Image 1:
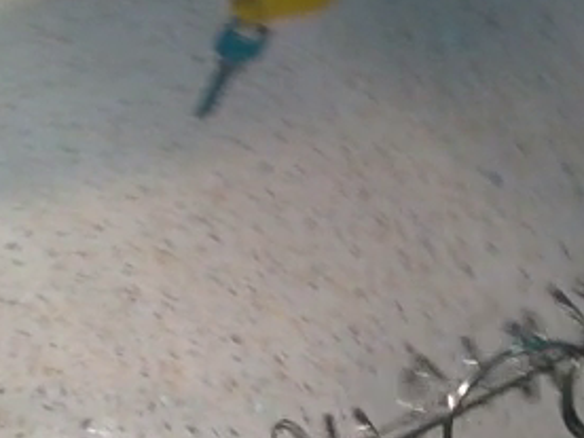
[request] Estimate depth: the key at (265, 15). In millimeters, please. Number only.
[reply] 393
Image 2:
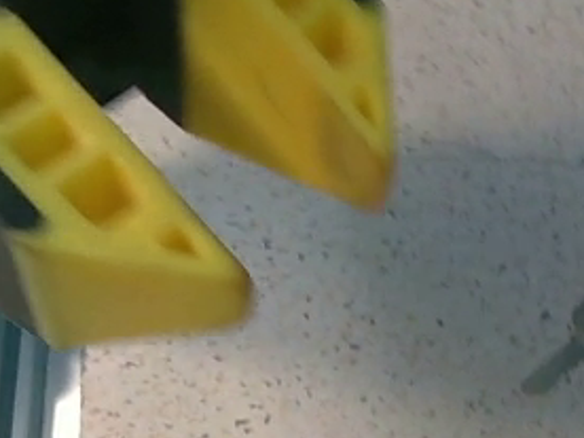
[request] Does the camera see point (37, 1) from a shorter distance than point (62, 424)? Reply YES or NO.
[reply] YES.
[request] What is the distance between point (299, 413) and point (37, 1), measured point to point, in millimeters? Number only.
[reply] 196
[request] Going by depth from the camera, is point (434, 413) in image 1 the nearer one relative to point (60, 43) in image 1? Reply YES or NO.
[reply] YES.
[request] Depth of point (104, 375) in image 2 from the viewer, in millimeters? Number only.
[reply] 344
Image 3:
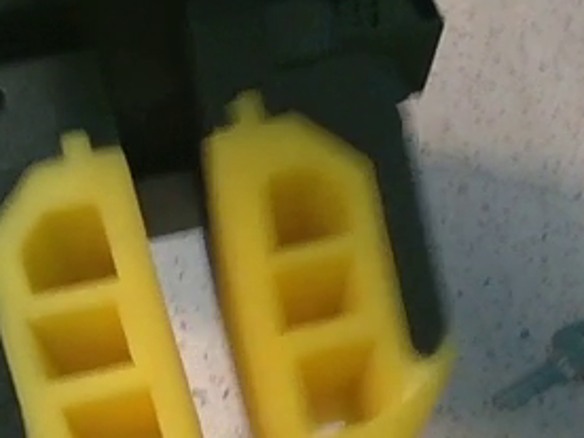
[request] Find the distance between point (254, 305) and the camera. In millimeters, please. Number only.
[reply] 104
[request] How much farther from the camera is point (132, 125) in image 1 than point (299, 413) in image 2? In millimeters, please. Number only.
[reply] 78
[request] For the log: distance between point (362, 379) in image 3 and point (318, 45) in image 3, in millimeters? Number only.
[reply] 45
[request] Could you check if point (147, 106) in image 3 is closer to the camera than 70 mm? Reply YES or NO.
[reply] NO.
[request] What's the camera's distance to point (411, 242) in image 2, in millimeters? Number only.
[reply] 356
